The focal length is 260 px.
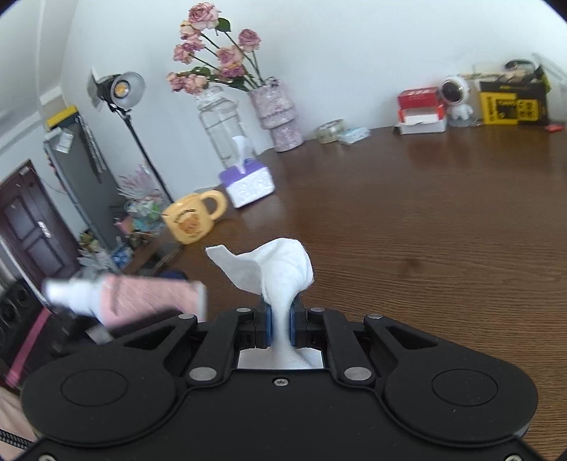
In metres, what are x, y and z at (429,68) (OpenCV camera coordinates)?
(0.411, -0.445, 0.528)

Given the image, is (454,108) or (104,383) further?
(454,108)

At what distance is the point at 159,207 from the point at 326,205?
1.67 meters

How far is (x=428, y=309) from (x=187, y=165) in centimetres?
146.4

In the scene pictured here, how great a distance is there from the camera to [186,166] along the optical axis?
1436mm

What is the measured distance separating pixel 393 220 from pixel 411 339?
0.33 meters

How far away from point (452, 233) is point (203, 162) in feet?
4.19

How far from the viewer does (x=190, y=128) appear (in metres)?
1.25

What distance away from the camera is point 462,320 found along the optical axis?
7.56 inches

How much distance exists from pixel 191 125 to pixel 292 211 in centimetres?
99.8

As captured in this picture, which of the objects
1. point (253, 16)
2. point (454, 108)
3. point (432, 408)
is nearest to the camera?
point (432, 408)

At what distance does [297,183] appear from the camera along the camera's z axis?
64.1 cm

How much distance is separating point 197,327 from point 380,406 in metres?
0.07

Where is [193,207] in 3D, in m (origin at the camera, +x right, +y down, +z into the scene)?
(-0.179, -0.051, 0.530)

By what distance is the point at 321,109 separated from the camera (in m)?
0.81

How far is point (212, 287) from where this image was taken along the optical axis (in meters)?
0.39

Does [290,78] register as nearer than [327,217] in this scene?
No

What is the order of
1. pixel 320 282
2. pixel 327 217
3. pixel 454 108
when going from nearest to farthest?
pixel 320 282 < pixel 327 217 < pixel 454 108

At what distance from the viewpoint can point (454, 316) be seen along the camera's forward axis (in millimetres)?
200

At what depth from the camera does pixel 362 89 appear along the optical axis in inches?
27.12

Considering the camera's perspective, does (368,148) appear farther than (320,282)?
Yes

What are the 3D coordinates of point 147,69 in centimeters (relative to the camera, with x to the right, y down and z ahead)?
(-74.8, -92.5, 115.2)

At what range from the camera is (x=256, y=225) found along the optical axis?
0.52 m
